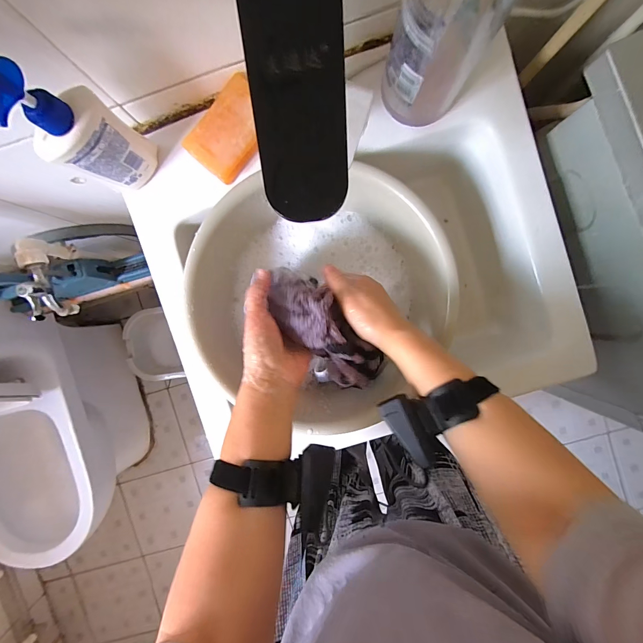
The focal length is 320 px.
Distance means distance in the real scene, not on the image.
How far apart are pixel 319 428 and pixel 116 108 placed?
43.5 centimetres

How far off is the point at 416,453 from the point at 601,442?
122.3 cm

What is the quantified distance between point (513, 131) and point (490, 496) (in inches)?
15.43

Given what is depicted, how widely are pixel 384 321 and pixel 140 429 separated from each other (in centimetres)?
124.5

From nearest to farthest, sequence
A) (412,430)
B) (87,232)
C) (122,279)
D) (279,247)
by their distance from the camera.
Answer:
1. (412,430)
2. (279,247)
3. (87,232)
4. (122,279)

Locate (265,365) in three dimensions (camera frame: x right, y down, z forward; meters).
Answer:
(-0.054, 0.043, 0.313)

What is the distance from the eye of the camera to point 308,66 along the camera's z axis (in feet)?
0.59

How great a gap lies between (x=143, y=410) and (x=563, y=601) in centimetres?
132.2

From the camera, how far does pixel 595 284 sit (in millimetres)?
423

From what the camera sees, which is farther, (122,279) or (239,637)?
(122,279)

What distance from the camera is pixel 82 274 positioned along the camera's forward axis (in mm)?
647

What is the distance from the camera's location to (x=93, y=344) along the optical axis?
3.210 feet

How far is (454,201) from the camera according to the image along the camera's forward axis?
486 millimetres

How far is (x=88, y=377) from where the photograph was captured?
946 mm

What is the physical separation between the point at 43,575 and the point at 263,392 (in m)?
1.79

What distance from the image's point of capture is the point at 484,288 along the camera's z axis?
0.49 m

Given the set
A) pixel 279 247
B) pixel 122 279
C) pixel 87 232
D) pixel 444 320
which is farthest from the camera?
pixel 122 279

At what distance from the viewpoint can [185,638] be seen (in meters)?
0.21

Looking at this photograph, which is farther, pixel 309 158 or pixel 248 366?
pixel 248 366

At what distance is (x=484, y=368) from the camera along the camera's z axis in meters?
0.46

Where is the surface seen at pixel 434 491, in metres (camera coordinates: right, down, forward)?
(0.161, 0.242, 0.459)

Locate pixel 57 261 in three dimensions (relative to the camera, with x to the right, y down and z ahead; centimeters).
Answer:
(-51.7, -11.8, 63.0)
